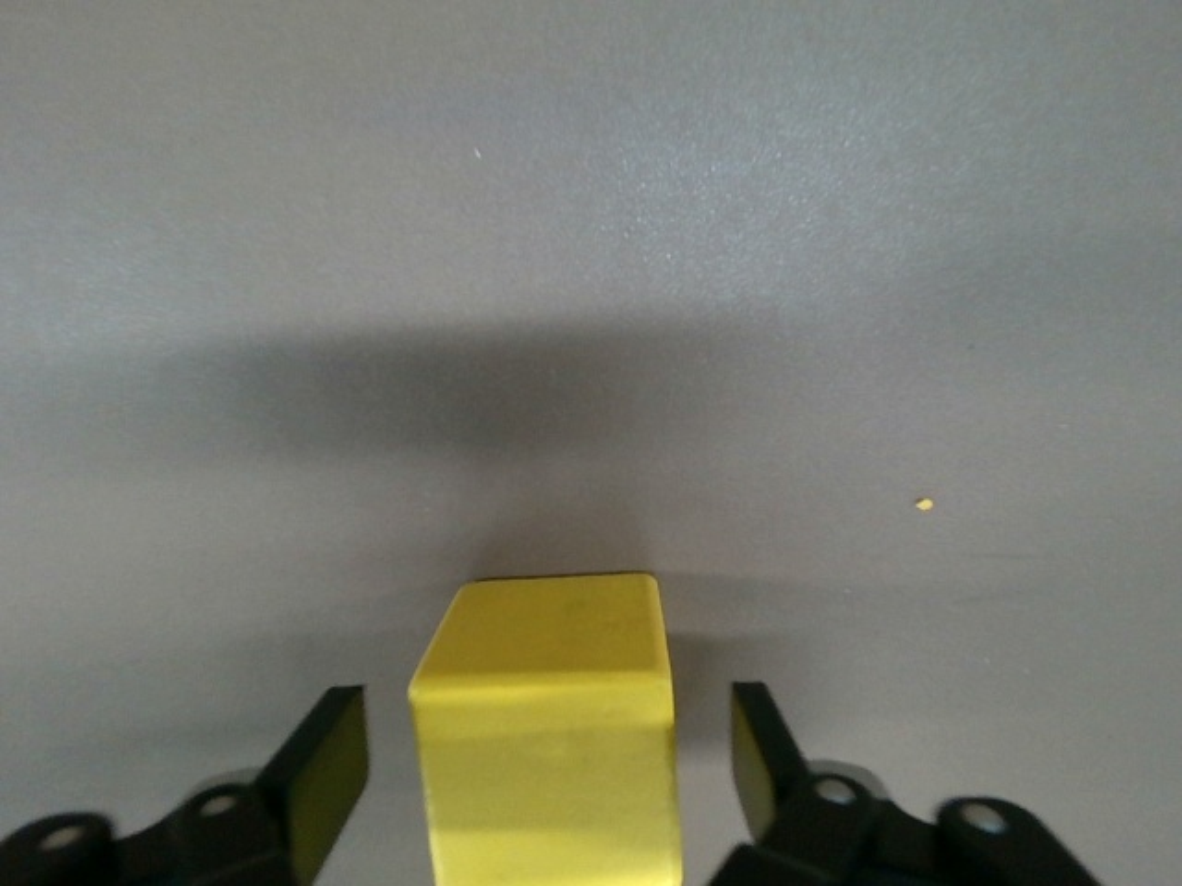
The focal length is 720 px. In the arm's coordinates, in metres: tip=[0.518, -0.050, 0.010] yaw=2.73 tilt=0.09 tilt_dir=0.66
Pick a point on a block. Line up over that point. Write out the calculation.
Block: pixel (543, 731)
Going straight down, the gripper lands at: (548, 705)
Error right in the picture ≈ 0.002 m
Error up in the picture ≈ 0.012 m, after correcting for the viewing angle (in raw pixels, the point is below the landing spot)
Picture right, in the arm's axes = (cos(yaw), sin(yaw)) = (cos(2.73), sin(2.73)) = (-0.916, 0.400)
Picture up, in the arm's axes = (-sin(yaw), cos(yaw)) = (-0.400, -0.916)
Move = error right × picture right + error up × picture up = 0.002 × (-0.916, 0.400) + 0.012 × (-0.400, -0.916) = (-0.007, -0.010) m
Target = tip + move = (0.518, -0.050) + (-0.007, -0.010) = (0.511, -0.060) m
Length of the move = √((-0.007)² + (-0.010)²) = 0.012 m
Lined up before the move (within 0.02 m)? 0.012 < 0.02, so yes
